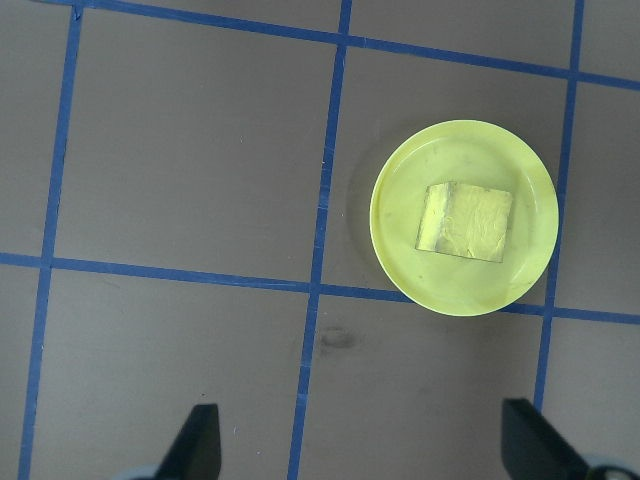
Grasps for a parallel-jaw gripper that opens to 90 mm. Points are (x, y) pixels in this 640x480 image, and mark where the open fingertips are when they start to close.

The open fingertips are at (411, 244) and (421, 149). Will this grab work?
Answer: No

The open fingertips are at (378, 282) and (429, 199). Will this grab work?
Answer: No

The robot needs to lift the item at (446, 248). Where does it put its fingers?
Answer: [[446, 267], [471, 179]]

